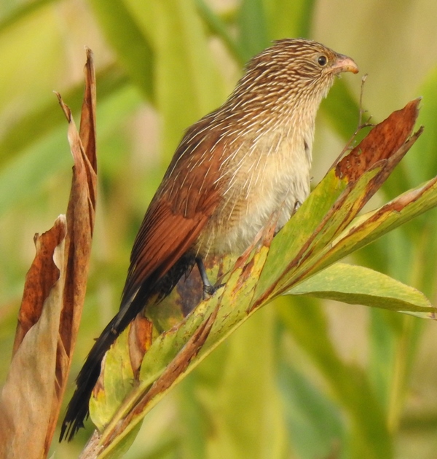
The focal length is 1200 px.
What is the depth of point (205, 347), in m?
0.80
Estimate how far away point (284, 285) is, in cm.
79.3
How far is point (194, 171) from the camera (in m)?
1.08
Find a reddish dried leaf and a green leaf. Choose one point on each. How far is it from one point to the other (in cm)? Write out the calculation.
Reddish dried leaf: pixel (76, 227), depth ≈ 76.1 cm
Green leaf: pixel (364, 289), depth ≈ 81.8 cm
Offset across the image ≈ 19.3 cm
Depth offset = 81.8 − 76.1 = 5.7 cm
Total distance = √(offset across the image² + depth offset²) = √(19.3² + 5.7²) = 20.1 cm
